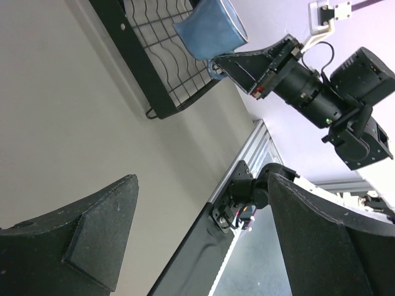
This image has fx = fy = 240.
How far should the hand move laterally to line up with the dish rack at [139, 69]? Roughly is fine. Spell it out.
left ten centimetres
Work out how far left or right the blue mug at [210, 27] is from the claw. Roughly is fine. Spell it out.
right one centimetre
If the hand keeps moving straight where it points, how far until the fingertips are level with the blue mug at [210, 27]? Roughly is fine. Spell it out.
twenty-eight centimetres
